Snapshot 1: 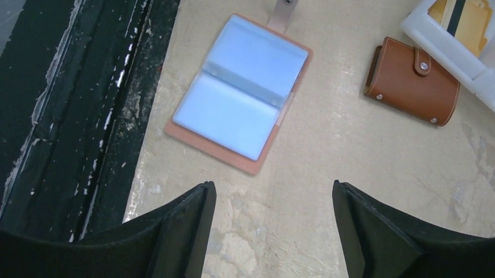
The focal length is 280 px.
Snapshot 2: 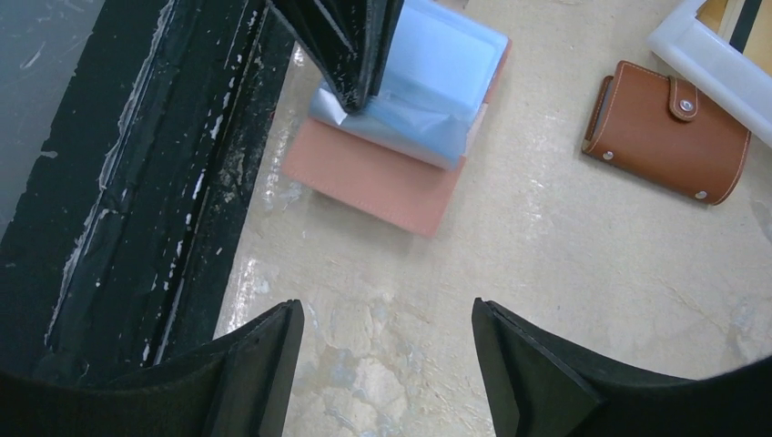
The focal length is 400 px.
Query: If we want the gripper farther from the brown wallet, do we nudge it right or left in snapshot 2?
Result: left
